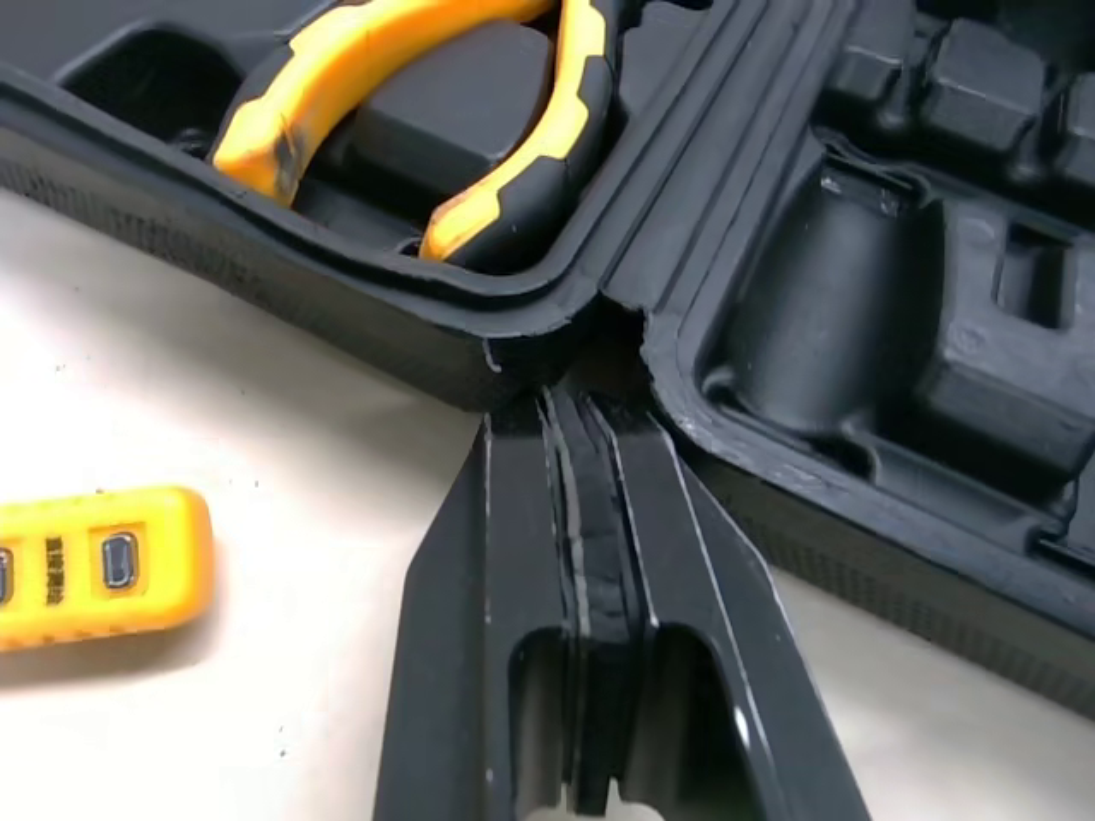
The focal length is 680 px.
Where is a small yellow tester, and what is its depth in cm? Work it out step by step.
Position in the image: (86, 563)
Edges: (95, 494), (111, 635)
Apparent span = sqrt((111 - 95)**2 + (635 - 494)**2) = 142 px
Actual span ~ 1.8 cm
Distance from the camera = focal length * actual span / apparent span = 680 * 1.8 / 142 = 8.6 cm
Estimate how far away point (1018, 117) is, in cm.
12.8
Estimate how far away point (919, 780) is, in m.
0.10
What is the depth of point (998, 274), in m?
0.10
